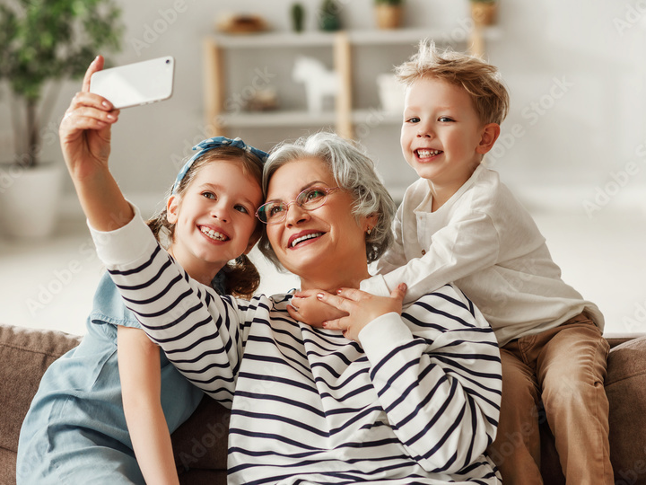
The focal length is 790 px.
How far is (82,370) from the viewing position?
1284 millimetres

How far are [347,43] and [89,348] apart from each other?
4.44 metres

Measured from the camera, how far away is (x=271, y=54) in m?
5.81

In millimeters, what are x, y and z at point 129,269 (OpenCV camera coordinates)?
(-271, 38, 1093)

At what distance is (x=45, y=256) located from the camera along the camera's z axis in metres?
4.66

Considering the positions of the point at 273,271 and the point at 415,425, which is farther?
the point at 273,271

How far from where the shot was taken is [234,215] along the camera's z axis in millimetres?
1325

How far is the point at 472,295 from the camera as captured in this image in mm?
1617

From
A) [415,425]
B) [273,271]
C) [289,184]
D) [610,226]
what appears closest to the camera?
[415,425]

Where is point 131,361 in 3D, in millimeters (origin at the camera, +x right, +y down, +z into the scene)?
(-293, 182, 1194)

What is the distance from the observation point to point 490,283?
1.62 meters

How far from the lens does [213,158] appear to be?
1.37 m

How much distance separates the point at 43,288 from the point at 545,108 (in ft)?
12.1

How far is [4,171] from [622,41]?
14.1 ft

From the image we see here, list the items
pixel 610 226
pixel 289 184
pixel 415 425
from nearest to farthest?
1. pixel 415 425
2. pixel 289 184
3. pixel 610 226

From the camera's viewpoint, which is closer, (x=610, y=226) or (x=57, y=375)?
(x=57, y=375)

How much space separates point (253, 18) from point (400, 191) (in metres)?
1.60

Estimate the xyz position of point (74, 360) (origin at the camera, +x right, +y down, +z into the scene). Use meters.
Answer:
(-0.42, 0.20, 1.30)

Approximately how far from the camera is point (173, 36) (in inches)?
224

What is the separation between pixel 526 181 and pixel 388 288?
4.70 meters

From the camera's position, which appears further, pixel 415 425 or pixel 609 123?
pixel 609 123

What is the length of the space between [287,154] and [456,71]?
448 mm

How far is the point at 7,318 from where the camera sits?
355cm
